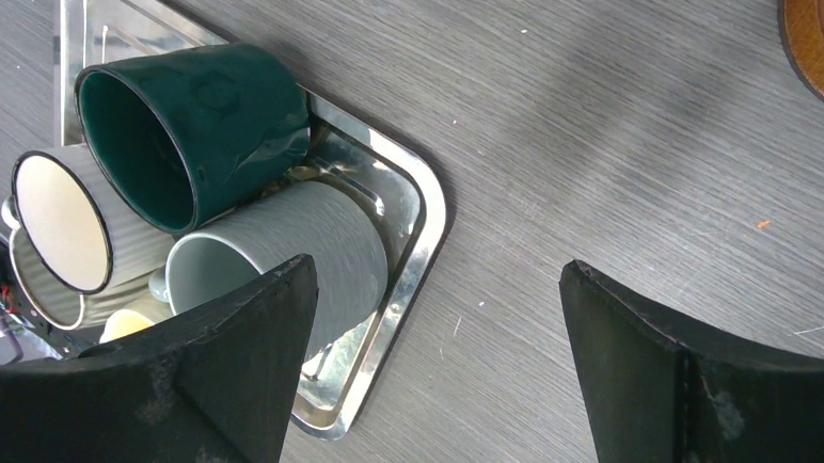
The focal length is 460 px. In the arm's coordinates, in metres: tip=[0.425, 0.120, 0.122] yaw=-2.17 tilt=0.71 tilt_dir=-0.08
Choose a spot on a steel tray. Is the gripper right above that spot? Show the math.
Steel tray: at (114, 25)
Going straight down, the gripper lands at: (520, 197)
Offset right in the picture ≈ -0.310 m
Offset up in the picture ≈ 0.099 m
Picture right, in the arm's axes = (cos(yaw), sin(yaw)) = (cos(-2.17), sin(-2.17)) = (-0.564, -0.826)
Picture up, in the arm's axes = (-sin(yaw), cos(yaw)) = (0.826, -0.564)
Move = offset right · picture right + offset up · picture up = -0.310 · (-0.564, -0.826) + 0.099 · (0.826, -0.564) = (0.257, 0.200) m
Target = tip + move = (0.425, 0.120) + (0.257, 0.200) = (0.682, 0.320) m
Length of the move = √(0.257² + 0.200²) = 0.326 m
Lined up (within 0.02 m)? 0.326 ≥ 0.02, so no
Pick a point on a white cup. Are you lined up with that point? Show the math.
White cup: at (98, 246)
Going straight down, the gripper lands at: (520, 197)
Offset right in the picture ≈ -0.217 m
Offset up in the picture ≈ -0.030 m
Picture right, in the arm's axes = (cos(yaw), sin(yaw)) = (cos(-2.17), sin(-2.17)) = (-0.564, -0.826)
Picture up, in the arm's axes = (-sin(yaw), cos(yaw)) = (0.826, -0.564)
Move = offset right · picture right + offset up · picture up = -0.217 · (-0.564, -0.826) + (-0.030) · (0.826, -0.564) = (0.098, 0.196) m
Target = tip + move = (0.425, 0.120) + (0.098, 0.196) = (0.523, 0.316) m
Length of the move = √(0.098² + 0.196²) = 0.219 m
Lined up (within 0.02 m)? 0.219 ≥ 0.02, so no
